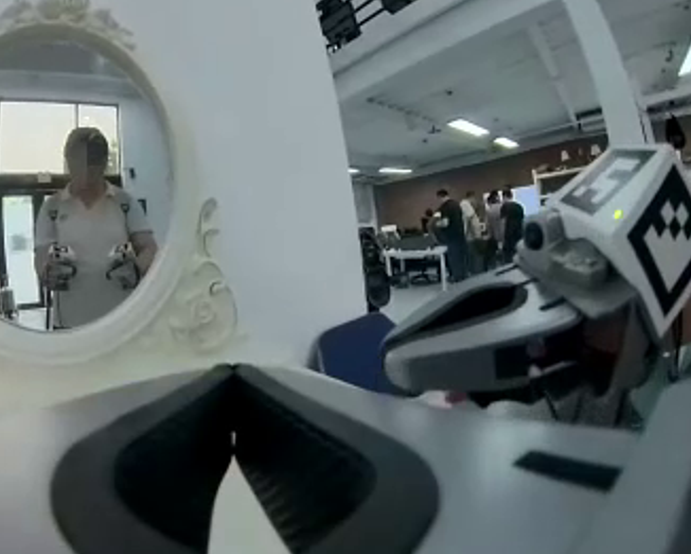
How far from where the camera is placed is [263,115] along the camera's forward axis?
25.29 inches

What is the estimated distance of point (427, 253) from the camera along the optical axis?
510.8 centimetres

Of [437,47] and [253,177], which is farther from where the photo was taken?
[437,47]

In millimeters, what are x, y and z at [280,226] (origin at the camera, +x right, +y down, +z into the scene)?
(-137, -109, 690)

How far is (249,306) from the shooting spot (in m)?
0.625

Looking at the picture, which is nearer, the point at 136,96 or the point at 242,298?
the point at 136,96

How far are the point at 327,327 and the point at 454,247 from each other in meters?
4.508

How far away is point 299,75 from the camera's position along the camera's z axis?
74.5cm

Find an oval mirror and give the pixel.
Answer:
(54, 196)

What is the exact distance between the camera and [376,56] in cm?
257.5

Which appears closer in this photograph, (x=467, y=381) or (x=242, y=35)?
(x=467, y=381)

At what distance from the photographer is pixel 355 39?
2.589m

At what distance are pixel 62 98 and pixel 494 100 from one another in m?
4.423

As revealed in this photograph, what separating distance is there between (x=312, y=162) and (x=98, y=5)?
1.961 ft

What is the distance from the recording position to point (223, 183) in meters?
0.563

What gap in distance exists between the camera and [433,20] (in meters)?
2.155

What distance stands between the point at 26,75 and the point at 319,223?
0.700 metres

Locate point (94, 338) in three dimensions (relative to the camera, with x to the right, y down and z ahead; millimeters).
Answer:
(-373, 117, 401)
